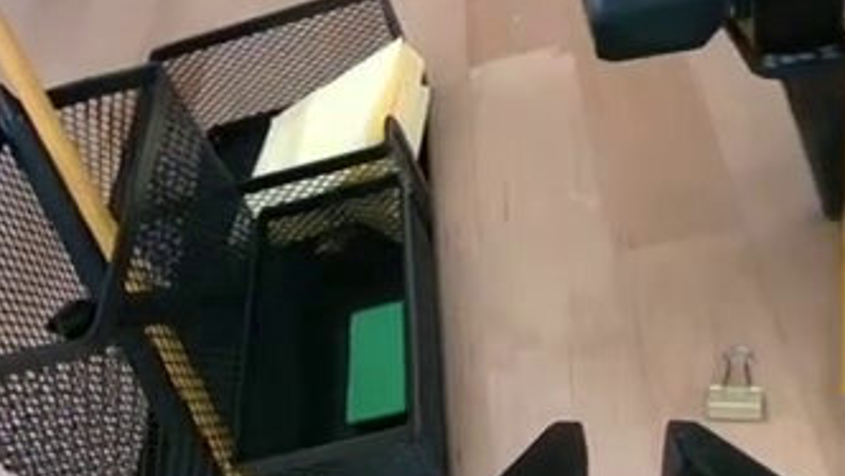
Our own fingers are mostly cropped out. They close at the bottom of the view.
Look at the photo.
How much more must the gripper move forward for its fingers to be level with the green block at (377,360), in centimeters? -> Around 14.9 centimeters
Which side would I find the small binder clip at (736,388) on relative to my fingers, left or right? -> Right
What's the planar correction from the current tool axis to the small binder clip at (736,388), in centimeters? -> 4.9 centimeters to the right, 4.6 centimeters down
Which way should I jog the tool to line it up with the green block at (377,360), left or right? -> Left
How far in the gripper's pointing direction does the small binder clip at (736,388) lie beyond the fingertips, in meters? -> Around 0.127 meters
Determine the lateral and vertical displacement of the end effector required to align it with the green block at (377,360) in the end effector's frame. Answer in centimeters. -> 6.1 centimeters to the left, 4.7 centimeters down
